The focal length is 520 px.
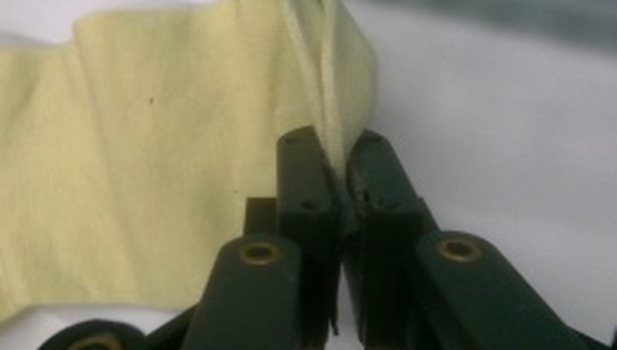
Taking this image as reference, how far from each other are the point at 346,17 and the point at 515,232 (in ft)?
0.198

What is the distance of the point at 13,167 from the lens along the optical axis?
0.141 meters

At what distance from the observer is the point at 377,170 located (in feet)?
0.285

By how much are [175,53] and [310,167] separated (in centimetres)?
5.3

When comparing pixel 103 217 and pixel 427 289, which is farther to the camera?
pixel 103 217

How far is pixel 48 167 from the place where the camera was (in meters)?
0.137

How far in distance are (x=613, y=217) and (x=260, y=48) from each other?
8.1cm

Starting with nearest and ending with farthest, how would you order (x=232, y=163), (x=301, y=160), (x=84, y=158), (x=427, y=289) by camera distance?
(x=427, y=289)
(x=301, y=160)
(x=232, y=163)
(x=84, y=158)

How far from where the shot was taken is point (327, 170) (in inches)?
3.61

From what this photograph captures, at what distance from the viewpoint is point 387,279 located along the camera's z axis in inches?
3.06

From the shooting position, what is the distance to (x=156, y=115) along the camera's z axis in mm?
119

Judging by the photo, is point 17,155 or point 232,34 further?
point 17,155

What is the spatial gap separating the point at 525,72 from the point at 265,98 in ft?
0.192

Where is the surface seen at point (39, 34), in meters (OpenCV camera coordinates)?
(-0.085, -0.044, 0.156)

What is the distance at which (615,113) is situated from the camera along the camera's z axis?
0.111 meters

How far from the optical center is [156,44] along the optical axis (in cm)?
12.3

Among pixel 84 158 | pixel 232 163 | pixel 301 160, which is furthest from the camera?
pixel 84 158

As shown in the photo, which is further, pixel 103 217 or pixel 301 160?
pixel 103 217

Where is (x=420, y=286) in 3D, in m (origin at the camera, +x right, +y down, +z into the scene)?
(0.015, 0.015, 0.070)

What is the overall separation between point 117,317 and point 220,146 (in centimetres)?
5.4

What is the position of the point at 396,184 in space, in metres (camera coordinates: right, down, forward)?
(0.014, 0.001, 0.082)

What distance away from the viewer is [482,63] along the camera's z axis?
0.393 ft

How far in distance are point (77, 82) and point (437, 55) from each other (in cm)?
9.5
